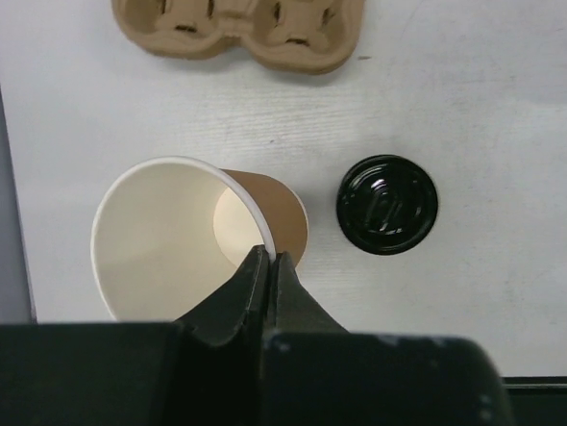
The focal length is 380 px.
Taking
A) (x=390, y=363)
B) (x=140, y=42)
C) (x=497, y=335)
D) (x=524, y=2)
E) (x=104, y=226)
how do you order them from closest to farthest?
(x=390, y=363) < (x=104, y=226) < (x=140, y=42) < (x=524, y=2) < (x=497, y=335)

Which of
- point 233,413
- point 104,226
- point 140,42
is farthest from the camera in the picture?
point 140,42

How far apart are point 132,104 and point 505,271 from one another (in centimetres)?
43.4

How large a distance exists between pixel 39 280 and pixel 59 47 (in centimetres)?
26.2

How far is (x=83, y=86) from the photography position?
15.90 inches

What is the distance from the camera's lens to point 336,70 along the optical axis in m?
0.381

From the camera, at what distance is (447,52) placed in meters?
0.370

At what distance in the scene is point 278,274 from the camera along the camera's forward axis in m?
0.113

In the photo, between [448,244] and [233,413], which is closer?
[233,413]

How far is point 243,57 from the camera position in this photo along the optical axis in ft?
1.268

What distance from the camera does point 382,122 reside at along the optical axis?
0.384 metres

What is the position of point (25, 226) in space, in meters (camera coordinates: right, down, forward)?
(-0.297, 0.015, 0.431)

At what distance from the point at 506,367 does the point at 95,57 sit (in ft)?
1.823

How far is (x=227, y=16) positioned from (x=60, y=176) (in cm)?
25.7

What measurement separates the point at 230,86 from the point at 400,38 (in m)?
0.177

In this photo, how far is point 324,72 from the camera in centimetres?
33.6

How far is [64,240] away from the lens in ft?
1.409

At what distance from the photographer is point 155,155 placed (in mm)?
407

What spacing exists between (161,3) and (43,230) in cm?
28.1

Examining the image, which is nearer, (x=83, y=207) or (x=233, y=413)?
(x=233, y=413)

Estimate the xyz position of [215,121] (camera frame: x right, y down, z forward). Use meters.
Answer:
(-0.071, -0.096, 0.397)

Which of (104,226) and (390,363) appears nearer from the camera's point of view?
(390,363)

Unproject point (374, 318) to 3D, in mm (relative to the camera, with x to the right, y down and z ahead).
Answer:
(99, 115, 412)
